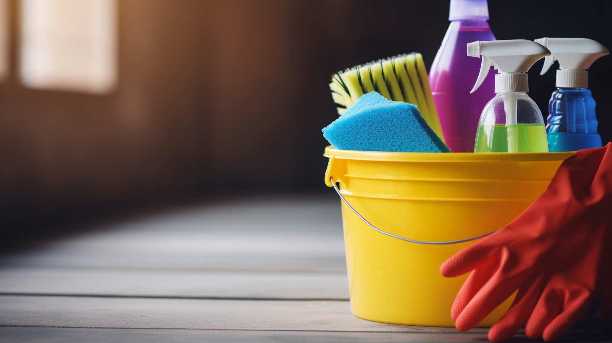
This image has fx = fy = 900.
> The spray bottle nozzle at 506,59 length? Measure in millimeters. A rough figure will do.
roughly 87 mm
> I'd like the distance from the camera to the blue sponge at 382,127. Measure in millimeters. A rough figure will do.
roughly 972 mm
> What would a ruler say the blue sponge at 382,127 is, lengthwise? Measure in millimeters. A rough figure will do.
roughly 139 mm
